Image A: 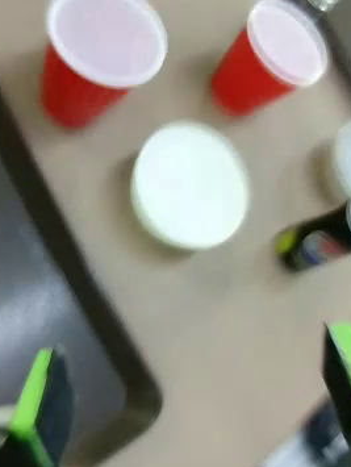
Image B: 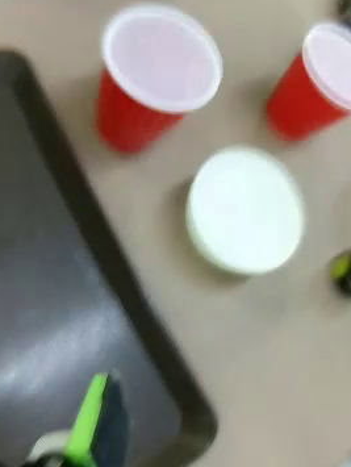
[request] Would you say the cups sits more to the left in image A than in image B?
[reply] Yes
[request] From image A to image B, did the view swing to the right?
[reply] No
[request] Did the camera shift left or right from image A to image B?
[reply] Left
